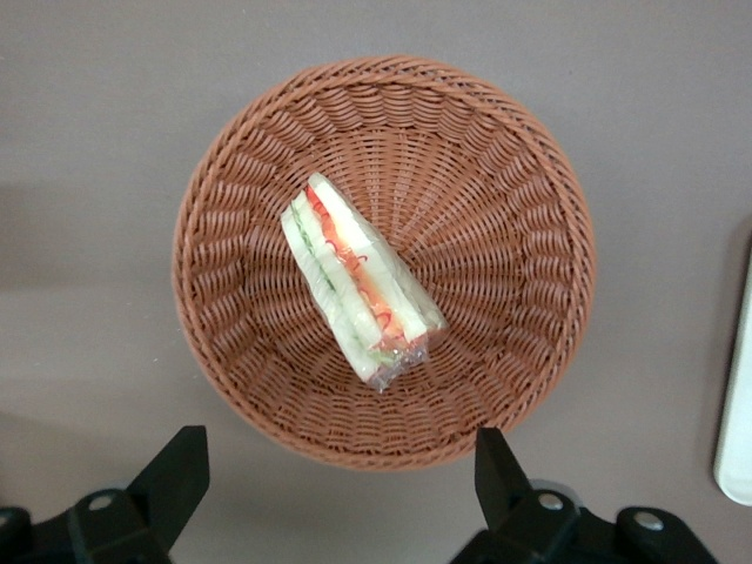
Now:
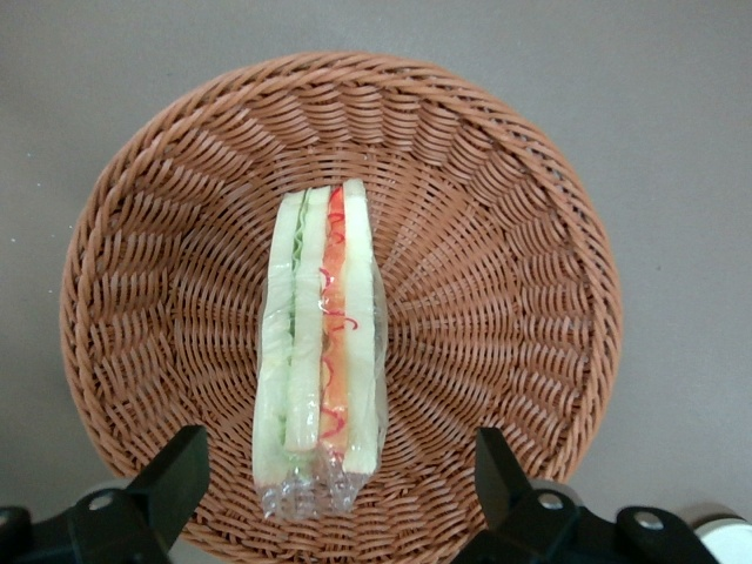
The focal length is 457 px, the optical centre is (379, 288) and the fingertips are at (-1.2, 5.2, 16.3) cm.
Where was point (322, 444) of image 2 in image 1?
[385, 334]
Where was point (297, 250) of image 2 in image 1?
[307, 241]
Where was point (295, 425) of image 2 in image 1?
[363, 334]
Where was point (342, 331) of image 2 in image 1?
[359, 266]
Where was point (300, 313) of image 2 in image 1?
[330, 274]
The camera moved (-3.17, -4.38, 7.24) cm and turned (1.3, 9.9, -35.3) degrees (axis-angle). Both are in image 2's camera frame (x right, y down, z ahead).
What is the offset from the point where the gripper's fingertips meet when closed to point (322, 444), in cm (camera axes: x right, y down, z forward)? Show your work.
Same point in image 1: (385, 334)
Lens distortion: small
Corrected for the turn = (385, 334) rotated by (-1.3, -9.9, 35.3) degrees = (279, 316)
Parallax in y = 316 - 444 = -128 px
Pixels from centre = 316 - 288 = 28 px
Depth = (focal length * move down - pixels from centre * move ahead) / parallax = (457 * (-4.38) - 28 * 7.24) / (-128) = (-2001.66 - 202.72) / (-128) = -2204.38 / (-128) = 17.2 cm
Right of the camera = (x - centre x) * depth / focal length = (322 - 379) * 17.2 / 457 = -2.1 cm
Down from the camera = (y - centre y) * depth / focal length = (444 - 288) * 17.2 / 457 = 5.9 cm
Offset = (right, down, depth) - fingertips = (-2.1, 5.9, 17.2) - (-1.2, 5.2, 16.3) = (-0.9, 0.7, 0.9) cm
Between the fingers? maybe
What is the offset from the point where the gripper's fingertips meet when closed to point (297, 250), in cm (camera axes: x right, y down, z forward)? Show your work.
Same point in image 1: (307, 241)
Lens distortion: small
Corrected for the turn = (307, 241) rotated by (-1.3, -9.9, 35.3) degrees = (268, 191)
Parallax in y = 191 - 250 = -59 px
Pixels from centre = 191 - 288 = -97 px
Depth = (focal length * move down - pixels from centre * move ahead) / parallax = (457 * (-4.38) - (-97) * 7.24) / (-59) = (-2001.66 - (-702.28)) / (-59) = -1299.38 / (-59) = 22.0 cm
Right of the camera = (x - centre x) * depth / focal length = (297 - 379) * 22.0 / 457 = -3.9 cm
Down from the camera = (y - centre y) * depth / focal length = (250 - 288) * 22.0 / 457 = -1.8 cm
Offset = (right, down, depth) - fingertips = (-3.9, -1.8, 22.0) - (-1.2, 5.2, 16.3) = (-2.7, -7.0, 5.7) cm
Between the fingers? no
